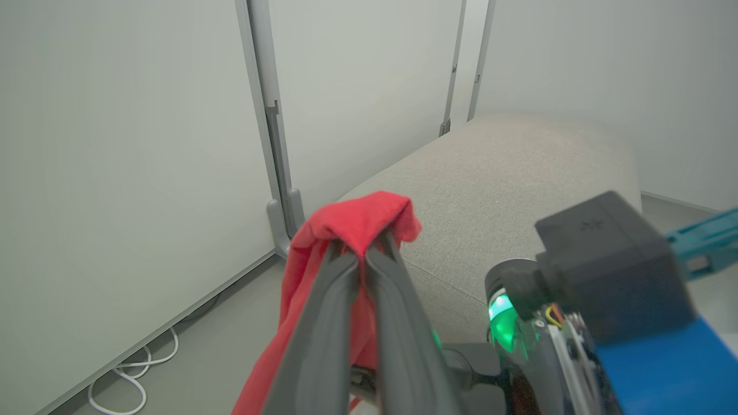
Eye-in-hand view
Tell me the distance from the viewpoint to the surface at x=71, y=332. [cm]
48.6 cm
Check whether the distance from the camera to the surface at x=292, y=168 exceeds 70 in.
no
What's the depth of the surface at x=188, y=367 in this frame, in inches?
24.8 in
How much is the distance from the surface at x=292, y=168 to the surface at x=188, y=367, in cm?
55.0 cm
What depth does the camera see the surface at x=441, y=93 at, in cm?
139.4 cm
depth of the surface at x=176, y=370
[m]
0.623 m
